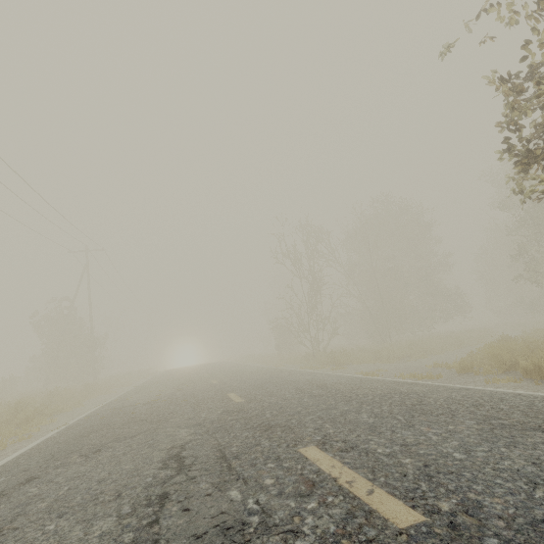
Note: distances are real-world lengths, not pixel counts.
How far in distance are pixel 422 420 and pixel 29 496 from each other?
13.0ft

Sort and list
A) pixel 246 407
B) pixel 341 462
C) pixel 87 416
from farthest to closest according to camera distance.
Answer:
pixel 87 416 → pixel 246 407 → pixel 341 462

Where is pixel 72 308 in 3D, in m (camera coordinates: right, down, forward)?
(-17.14, 3.12, 26.90)

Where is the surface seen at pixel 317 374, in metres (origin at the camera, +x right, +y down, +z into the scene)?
(1.45, 3.30, 10.10)

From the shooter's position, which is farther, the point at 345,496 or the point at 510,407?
the point at 510,407

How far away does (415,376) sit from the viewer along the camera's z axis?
25.9ft

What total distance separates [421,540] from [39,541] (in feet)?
7.64

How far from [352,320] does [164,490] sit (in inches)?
1272

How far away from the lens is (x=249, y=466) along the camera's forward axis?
2764 mm

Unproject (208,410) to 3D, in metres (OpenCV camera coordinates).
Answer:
(-1.18, 2.55, 5.81)

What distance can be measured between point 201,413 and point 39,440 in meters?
3.03

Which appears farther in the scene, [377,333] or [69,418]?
[377,333]

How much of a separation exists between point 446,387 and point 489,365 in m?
3.86

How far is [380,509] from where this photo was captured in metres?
1.81

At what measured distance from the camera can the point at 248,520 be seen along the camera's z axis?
6.21 ft

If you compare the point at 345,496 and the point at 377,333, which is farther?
the point at 377,333

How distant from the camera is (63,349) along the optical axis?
83.0ft

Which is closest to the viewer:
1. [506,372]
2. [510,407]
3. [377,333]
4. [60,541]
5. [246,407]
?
[60,541]

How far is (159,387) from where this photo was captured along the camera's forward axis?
12.7 meters

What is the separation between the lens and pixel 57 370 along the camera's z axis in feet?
81.8

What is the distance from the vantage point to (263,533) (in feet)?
5.72
